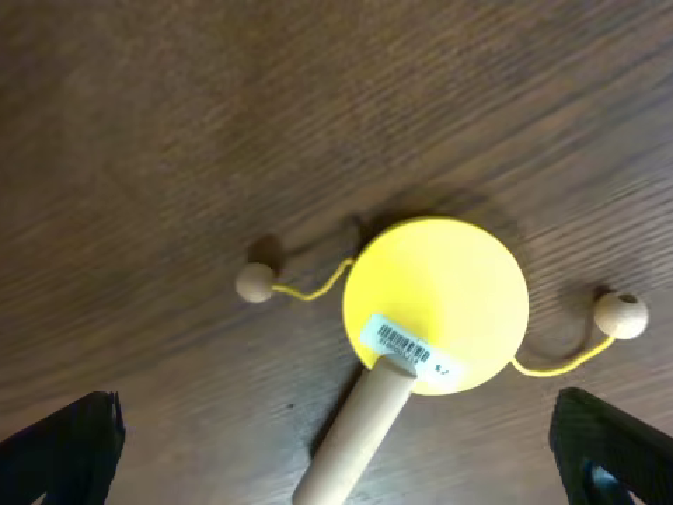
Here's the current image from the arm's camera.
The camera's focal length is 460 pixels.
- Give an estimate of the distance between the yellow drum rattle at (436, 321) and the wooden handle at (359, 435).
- 4.1cm.
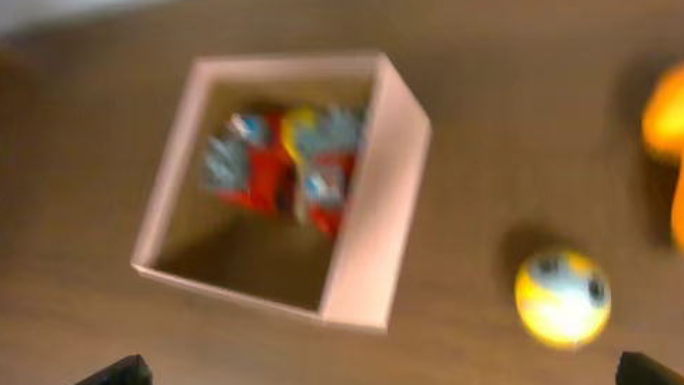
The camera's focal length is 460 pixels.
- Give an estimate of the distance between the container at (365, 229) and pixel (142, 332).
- 31.5cm.
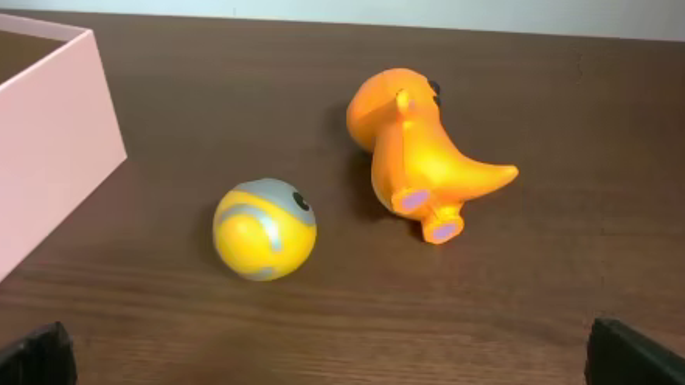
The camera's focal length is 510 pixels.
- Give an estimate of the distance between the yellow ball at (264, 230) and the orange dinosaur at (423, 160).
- 10.6cm.
